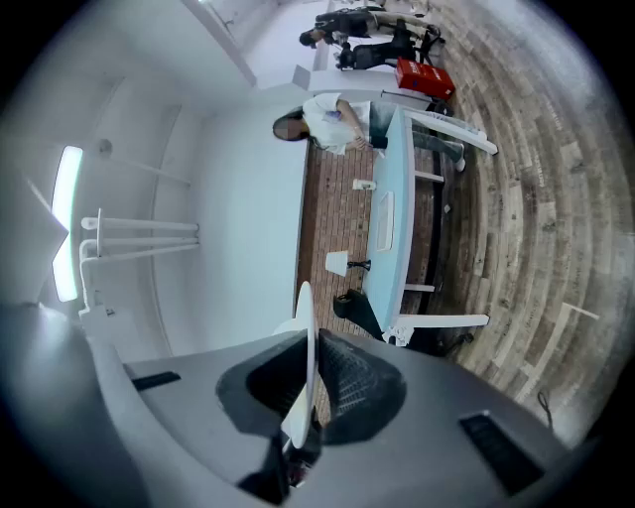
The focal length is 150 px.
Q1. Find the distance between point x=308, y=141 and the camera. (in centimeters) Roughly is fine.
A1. The depth is 130 cm.

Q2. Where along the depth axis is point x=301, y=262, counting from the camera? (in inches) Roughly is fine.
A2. 62 in, roughly.

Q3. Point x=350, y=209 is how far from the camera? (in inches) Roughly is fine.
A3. I'd estimate 56 in.

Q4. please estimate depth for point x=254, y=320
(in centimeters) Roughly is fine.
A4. Close to 160 cm.

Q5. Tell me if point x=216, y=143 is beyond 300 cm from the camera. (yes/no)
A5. No.

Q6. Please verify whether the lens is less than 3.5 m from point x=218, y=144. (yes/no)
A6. Yes.

